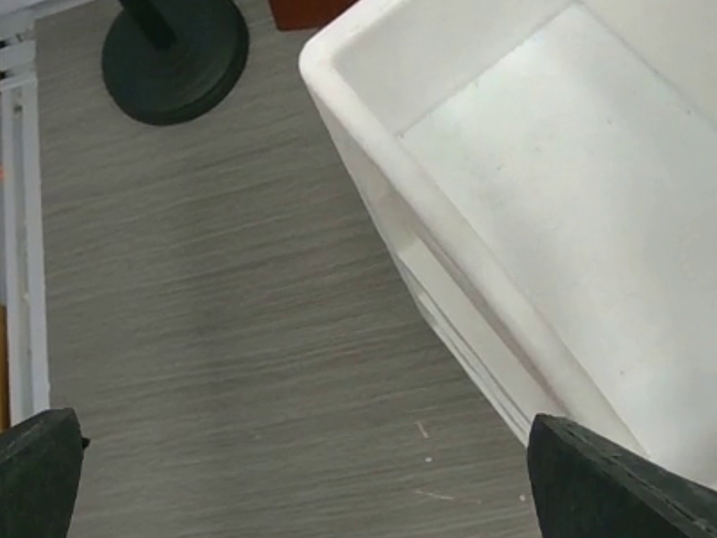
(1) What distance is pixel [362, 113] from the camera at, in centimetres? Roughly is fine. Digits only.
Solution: 22
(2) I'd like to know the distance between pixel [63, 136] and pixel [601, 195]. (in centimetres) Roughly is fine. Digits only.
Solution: 44
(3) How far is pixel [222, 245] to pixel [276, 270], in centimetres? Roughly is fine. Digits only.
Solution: 4
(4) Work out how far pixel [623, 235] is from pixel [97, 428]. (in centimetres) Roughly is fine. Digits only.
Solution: 37
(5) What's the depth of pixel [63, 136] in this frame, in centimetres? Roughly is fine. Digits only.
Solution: 57
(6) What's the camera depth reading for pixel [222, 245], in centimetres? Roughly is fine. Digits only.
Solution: 51
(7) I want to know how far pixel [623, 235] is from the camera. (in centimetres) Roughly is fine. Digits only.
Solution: 25
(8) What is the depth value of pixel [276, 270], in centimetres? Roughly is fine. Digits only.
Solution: 50
